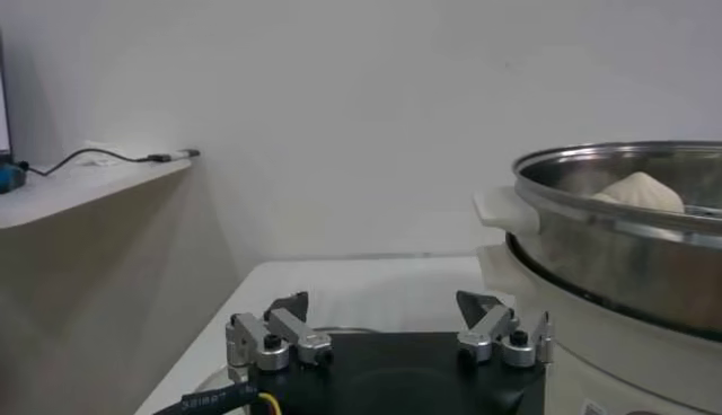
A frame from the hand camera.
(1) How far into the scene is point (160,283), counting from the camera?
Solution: Depth: 78.4 cm.
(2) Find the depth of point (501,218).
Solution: Close to 30.4 cm.
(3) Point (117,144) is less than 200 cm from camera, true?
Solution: Yes
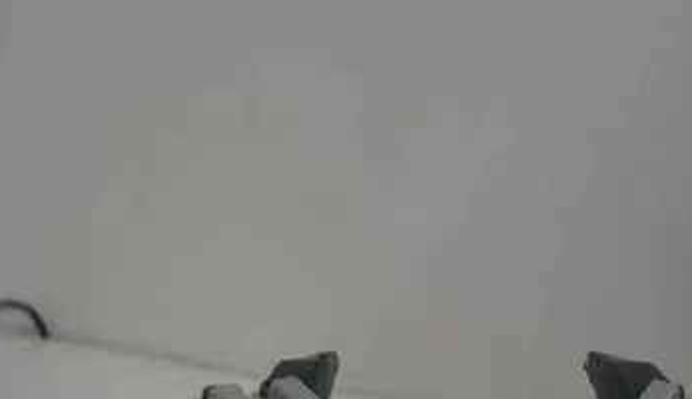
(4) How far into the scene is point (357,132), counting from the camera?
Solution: Depth: 54.9 cm.
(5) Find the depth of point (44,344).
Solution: Close to 63.6 cm.
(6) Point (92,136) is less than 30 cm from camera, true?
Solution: No
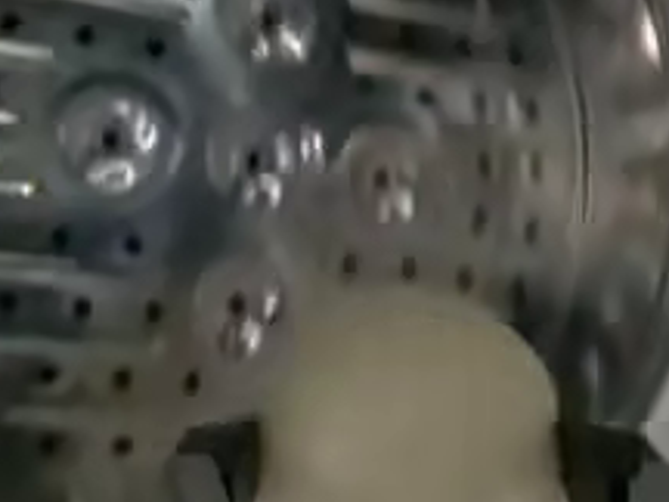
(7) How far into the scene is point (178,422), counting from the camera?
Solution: Depth: 36.5 cm.
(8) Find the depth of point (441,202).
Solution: Close to 39.5 cm.
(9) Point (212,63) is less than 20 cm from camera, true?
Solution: No
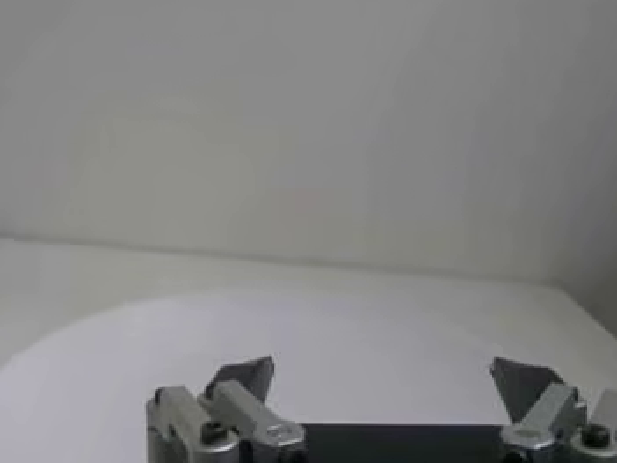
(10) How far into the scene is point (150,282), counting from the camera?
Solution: Depth: 56.3 cm.
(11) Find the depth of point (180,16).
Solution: Close to 60.8 cm.
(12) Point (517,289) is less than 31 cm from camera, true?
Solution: No
